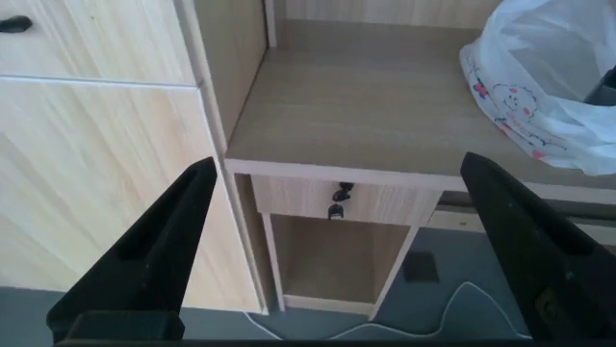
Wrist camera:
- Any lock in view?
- yes
